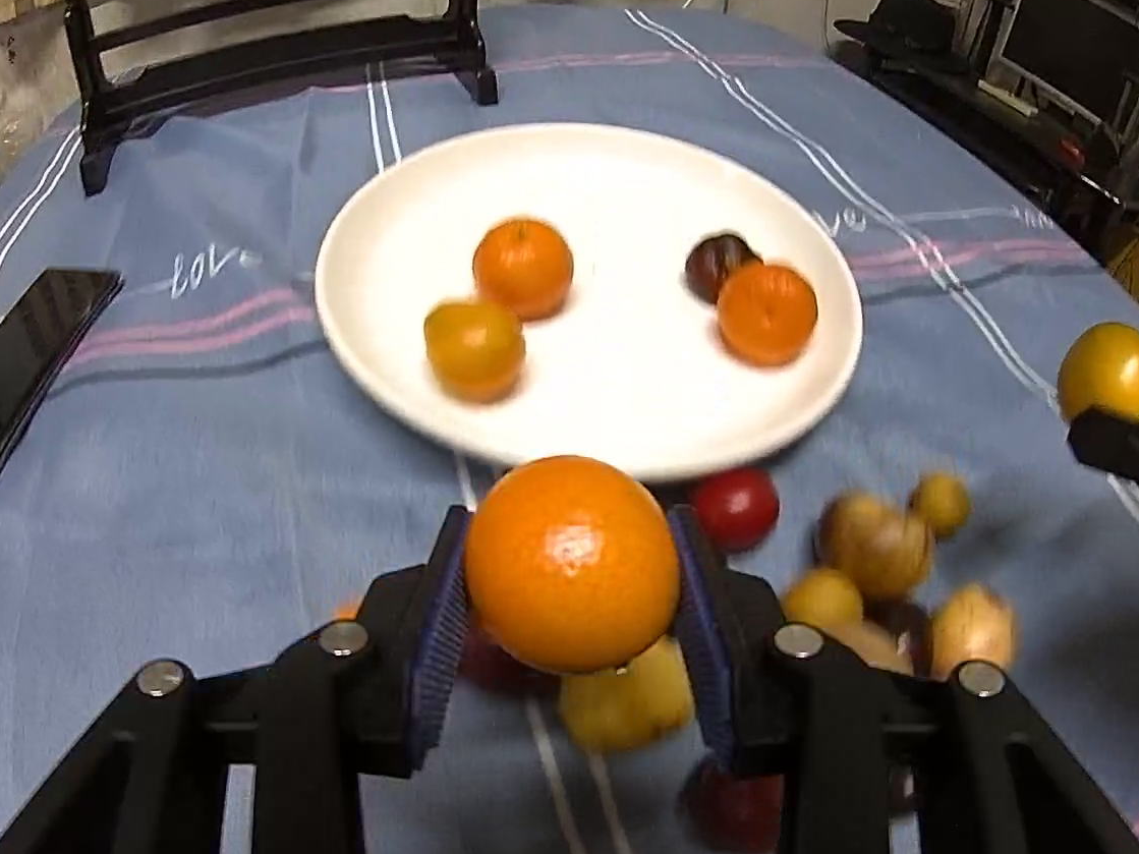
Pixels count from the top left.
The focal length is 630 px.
### If the orange fruit at pixel (570, 550) is ranked as more distant from the camera than the dark red fruit at pixel (734, 504), is that ranking wrong or correct?
wrong

### Would moving the gripper rightward in the image take it from the phone toward the orange fruit at pixel (570, 550)?
yes

### If the orange fruit at pixel (570, 550) and the phone were packed in a box in reverse order from how the photo shows them, which side would the orange fruit at pixel (570, 550) be on, left or right?
left

### If this were one lens of a stereo pair, which would show the smaller disparity between left and right images: the phone or the orange fruit at pixel (570, 550)?
the phone

